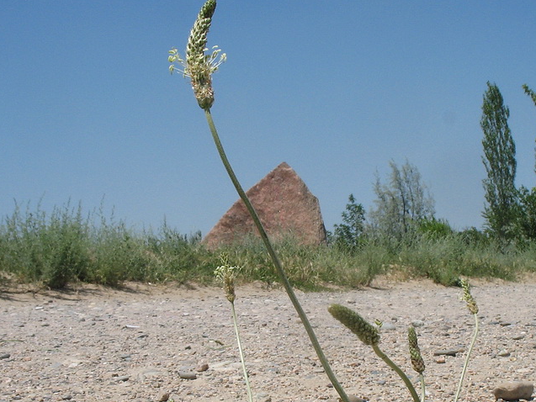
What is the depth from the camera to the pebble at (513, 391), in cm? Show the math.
Edges: (492, 391), (534, 391)
Real span across the view: about 17.9 cm
Apparent span = 534 - 492 = 42 px
Focal length: about 740 px
Distance from the camera = focal length * real span / apparent span = 740 * 17.9 / 42 = 315.4 cm
